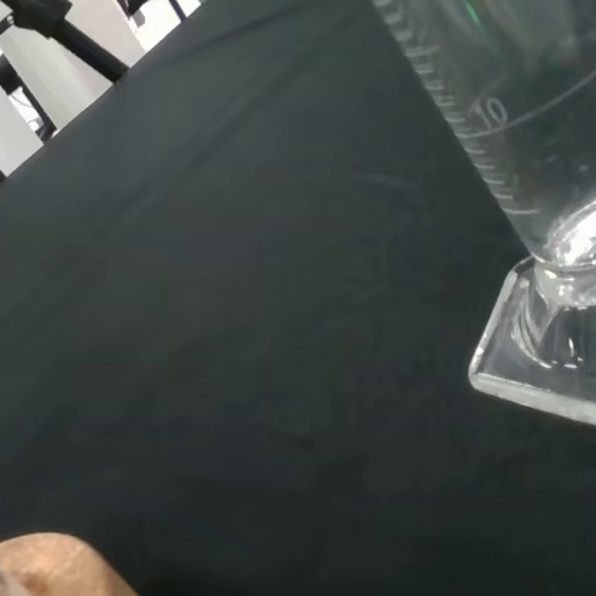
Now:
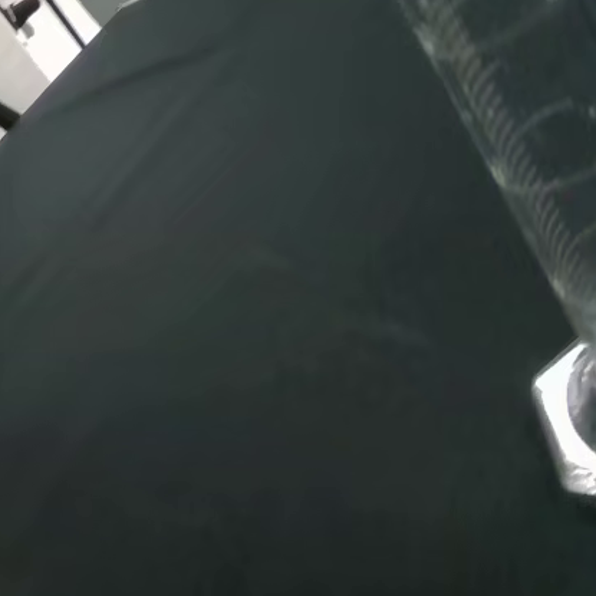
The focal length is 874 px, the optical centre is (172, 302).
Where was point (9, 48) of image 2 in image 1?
[120, 31]
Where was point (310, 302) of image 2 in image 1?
[435, 222]
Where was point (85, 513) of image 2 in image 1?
[167, 421]
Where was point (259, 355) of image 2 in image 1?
[371, 273]
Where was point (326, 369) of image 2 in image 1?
[450, 286]
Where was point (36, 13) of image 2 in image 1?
[149, 2]
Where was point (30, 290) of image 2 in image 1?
[126, 219]
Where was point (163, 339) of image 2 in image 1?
[264, 260]
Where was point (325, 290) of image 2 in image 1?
[452, 211]
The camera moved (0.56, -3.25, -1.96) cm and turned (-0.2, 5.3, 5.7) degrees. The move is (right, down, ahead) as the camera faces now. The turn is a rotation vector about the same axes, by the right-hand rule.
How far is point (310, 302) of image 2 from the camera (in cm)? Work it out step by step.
Same point in image 1: (435, 222)
Lens distortion: small
Corrected for the turn = (435, 222) rotated by (0.2, -5.3, -5.7) degrees = (340, 200)
Shift in y = 200 − 302 = -102 px
Pixels from centre = 200 − 302 = -102 px
Depth = (focal length × move down − pixels from centre × move ahead) ÷ shift = (874 × (-3.25) − (-102) × (-1.96)) ÷ (-102) = (-2840.5 − 199.92) ÷ (-102) = -3040.42 ÷ (-102) = 29.8 cm
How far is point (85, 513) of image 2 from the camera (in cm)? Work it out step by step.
Same point in image 1: (167, 421)
Lens distortion: small
Corrected for the turn = (167, 421) rotated by (0.2, -5.3, -5.7) degrees = (98, 422)
Shift in y = 422 − 513 = -91 px
Pixels from centre = 422 − 302 = 120 px
Depth = (focal length × move down − pixels from centre × move ahead) ÷ shift = (874 × (-3.25) − 120 × (-1.96)) ÷ (-91) = (-2840.5 − (-235.2)) ÷ (-91) = -2605.3 ÷ (-91) = 28.6 cm
